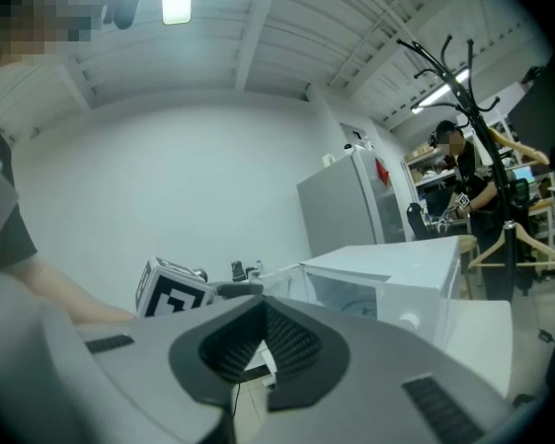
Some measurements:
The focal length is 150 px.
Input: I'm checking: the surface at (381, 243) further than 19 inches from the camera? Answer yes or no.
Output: yes
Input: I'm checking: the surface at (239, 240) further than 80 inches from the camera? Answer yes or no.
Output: no
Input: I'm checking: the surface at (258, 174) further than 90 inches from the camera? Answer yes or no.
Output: no
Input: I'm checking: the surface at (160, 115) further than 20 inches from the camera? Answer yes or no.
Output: yes
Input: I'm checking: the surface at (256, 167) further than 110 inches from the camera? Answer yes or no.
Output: no
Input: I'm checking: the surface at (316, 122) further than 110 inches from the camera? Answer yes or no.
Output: no
